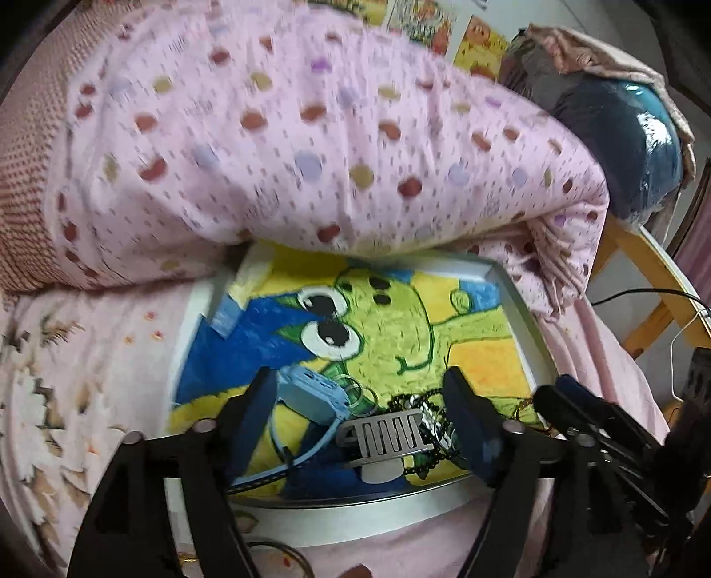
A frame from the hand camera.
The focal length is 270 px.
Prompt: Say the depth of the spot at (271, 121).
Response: 0.151 m

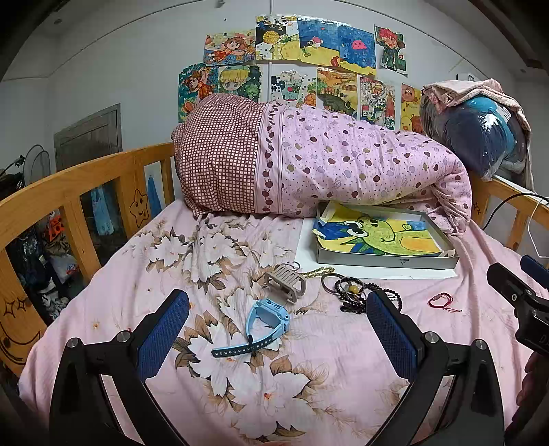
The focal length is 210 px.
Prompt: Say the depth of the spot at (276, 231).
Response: 0.524 m

